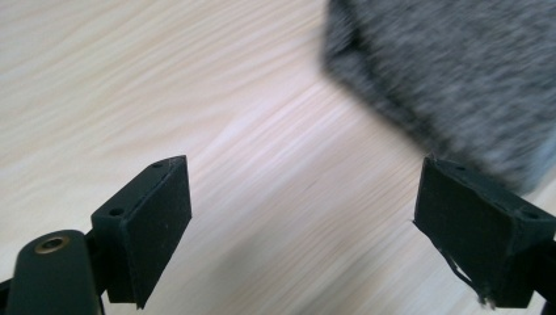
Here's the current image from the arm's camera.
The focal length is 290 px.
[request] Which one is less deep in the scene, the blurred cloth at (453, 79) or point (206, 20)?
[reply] the blurred cloth at (453, 79)
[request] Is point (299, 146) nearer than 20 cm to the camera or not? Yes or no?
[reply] yes
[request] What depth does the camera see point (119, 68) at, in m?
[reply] approximately 0.178 m
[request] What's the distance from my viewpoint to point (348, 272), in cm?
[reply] approximately 11.9 cm
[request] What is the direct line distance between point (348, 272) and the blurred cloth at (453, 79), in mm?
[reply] approximately 106 mm
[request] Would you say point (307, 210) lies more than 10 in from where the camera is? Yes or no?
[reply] no
